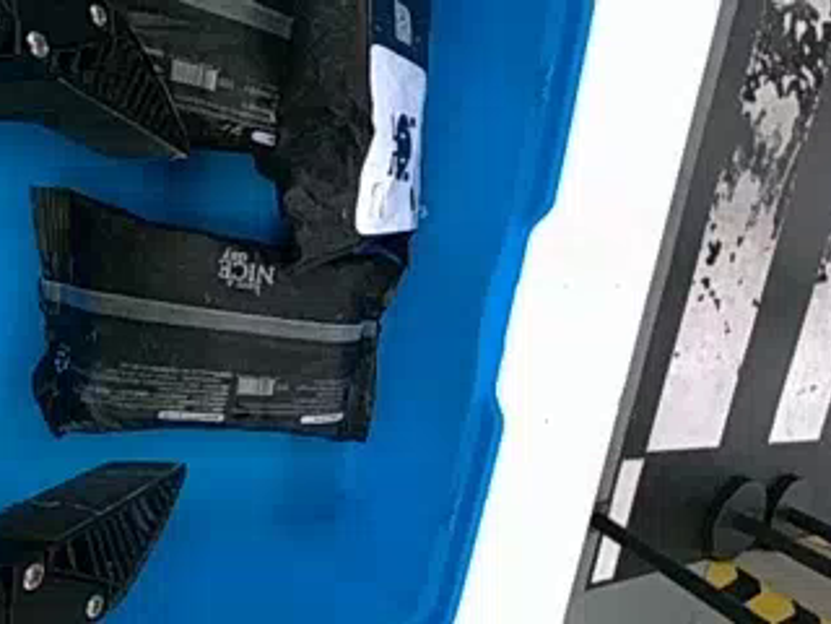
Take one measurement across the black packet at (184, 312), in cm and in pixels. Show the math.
Actual size ≈ 12.4 cm
Endpoints: (43, 310), (378, 316)
Size in pixels = √((378 − 43)² + (316 − 310)²) = 335 px
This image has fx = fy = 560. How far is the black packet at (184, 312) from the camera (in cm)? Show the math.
Distance = focal length × actual size / size in pixels = 560 × 12.4 / 335 = 20.7 cm
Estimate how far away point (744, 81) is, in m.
1.56
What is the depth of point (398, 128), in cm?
21.1
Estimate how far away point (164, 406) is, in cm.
20.8
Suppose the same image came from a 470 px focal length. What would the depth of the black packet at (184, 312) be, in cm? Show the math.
Distance = focal length × actual size / size in pixels = 470 × 12.4 / 335 = 17.4 cm
